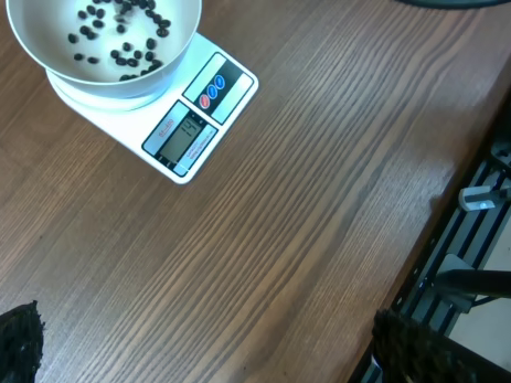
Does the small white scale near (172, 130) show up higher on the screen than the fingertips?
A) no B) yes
B)
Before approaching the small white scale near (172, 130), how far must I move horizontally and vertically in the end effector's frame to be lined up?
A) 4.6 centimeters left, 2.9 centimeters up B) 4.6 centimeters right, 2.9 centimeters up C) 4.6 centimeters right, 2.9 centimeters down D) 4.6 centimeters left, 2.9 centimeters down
D)
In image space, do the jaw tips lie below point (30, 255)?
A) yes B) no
A)
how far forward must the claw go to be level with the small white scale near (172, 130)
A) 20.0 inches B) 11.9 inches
B)
